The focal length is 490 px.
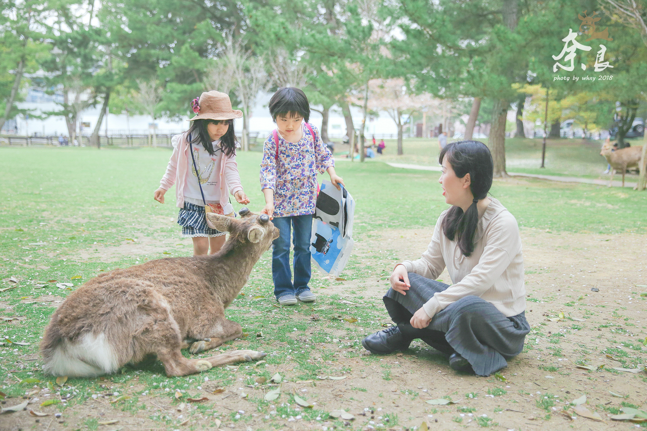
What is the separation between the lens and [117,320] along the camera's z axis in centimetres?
277

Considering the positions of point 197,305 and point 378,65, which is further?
point 378,65

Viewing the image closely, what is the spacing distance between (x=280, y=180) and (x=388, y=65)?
13331 mm

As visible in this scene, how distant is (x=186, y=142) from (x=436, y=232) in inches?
91.7

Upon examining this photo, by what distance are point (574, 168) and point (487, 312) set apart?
83.1ft

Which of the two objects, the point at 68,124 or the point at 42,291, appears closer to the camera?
the point at 42,291

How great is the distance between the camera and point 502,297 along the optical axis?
2959 millimetres

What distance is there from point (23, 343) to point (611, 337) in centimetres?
419

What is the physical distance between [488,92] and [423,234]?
28.0 feet

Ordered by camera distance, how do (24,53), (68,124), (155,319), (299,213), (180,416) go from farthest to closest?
(68,124)
(24,53)
(299,213)
(155,319)
(180,416)

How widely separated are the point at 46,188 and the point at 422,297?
37.4 ft

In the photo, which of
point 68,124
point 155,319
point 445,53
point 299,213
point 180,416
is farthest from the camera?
point 68,124

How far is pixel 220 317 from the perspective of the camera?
135 inches

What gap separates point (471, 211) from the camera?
2.95 metres

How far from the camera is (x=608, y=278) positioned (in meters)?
5.45

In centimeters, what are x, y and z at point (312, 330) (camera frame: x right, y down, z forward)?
(-8, 87, 374)

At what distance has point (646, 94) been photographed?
14.8 meters

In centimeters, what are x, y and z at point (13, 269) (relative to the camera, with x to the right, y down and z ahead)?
(-322, 56, 511)

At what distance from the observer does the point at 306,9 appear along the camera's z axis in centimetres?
3331

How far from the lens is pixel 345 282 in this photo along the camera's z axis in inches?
207

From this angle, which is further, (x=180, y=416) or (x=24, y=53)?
(x=24, y=53)

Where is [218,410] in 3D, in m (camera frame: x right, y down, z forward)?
(-0.53, 0.98, 2.46)

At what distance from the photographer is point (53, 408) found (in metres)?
2.43
